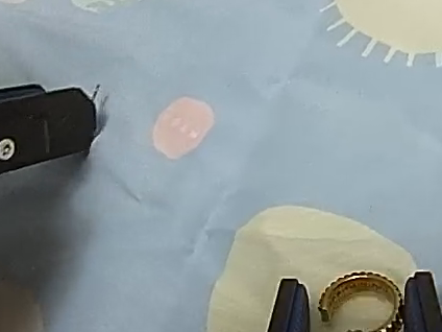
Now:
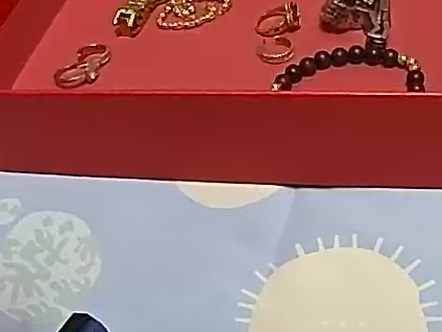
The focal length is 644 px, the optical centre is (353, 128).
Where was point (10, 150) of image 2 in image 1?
out of view
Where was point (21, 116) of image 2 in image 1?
out of view
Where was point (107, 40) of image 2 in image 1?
out of view
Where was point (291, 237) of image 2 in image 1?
out of view
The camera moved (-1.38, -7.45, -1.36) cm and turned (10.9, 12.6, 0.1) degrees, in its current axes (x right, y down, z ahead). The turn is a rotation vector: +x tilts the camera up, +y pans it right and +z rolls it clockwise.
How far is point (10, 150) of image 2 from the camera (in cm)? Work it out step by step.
Same point in image 1: out of view, so can't triangulate
Estimated depth: about 24.9 cm
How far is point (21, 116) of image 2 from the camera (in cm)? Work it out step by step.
Same point in image 1: out of view, so can't triangulate
Estimated depth: about 23.4 cm
